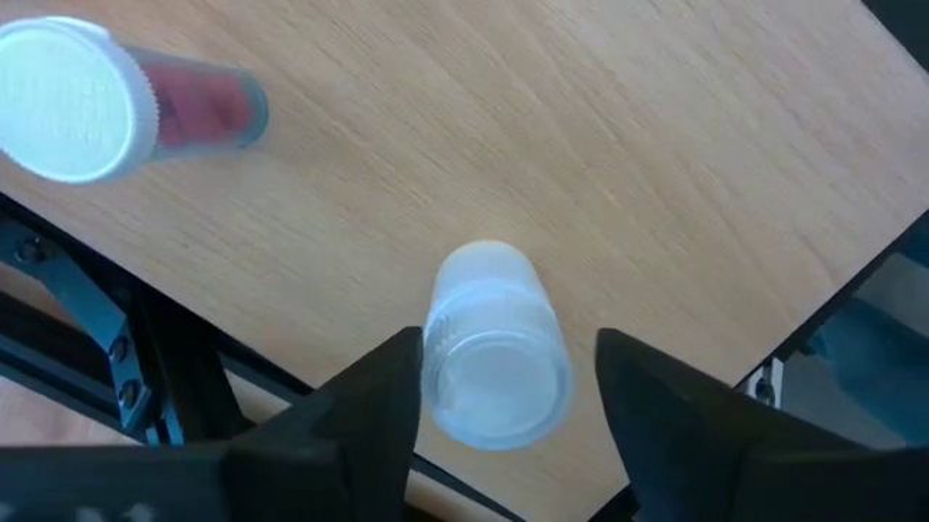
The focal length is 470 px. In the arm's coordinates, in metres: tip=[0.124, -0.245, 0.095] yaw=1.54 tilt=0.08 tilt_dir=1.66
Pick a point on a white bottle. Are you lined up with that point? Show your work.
White bottle: pixel (495, 348)
Going straight down, the gripper lands at: (512, 347)
Offset right in the picture ≈ -0.006 m
Offset up in the picture ≈ 0.007 m
Picture right, in the arm's axes = (cos(yaw), sin(yaw)) = (cos(1.54), sin(1.54)) = (0.031, 1.000)
Picture up, in the arm's axes = (-sin(yaw), cos(yaw)) = (-1.000, 0.031)
Move = offset right × picture right + offset up × picture up = -0.006 × (0.031, 1.000) + 0.007 × (-1.000, 0.031) = (-0.007, -0.006) m
Target = tip + move = (0.124, -0.245) + (-0.007, -0.006) = (0.117, -0.251) m
Distance to move = √((-0.007)² + (-0.006)²) = 0.009 m
Lined up (within 0.02 m)? 0.009 < 0.02, so yes
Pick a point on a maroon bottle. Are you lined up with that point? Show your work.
Maroon bottle: pixel (125, 108)
Going straight down, the gripper lands at: (512, 347)
Offset right in the picture ≈ -0.070 m
Offset up in the picture ≈ 0.054 m
Picture right, in the arm's axes = (cos(yaw), sin(yaw)) = (cos(1.54), sin(1.54)) = (0.031, 1.000)
Picture up, in the arm's axes = (-sin(yaw), cos(yaw)) = (-1.000, 0.031)
Move = offset right × picture right + offset up × picture up = -0.070 × (0.031, 1.000) + 0.054 × (-1.000, 0.031) = (-0.056, -0.068) m
Target = tip + move = (0.124, -0.245) + (-0.056, -0.068) = (0.068, -0.313) m
Distance to move = √((-0.056)² + (-0.068)²) = 0.088 m
Lined up (within 0.02 m)? 0.088 ≥ 0.02, so no
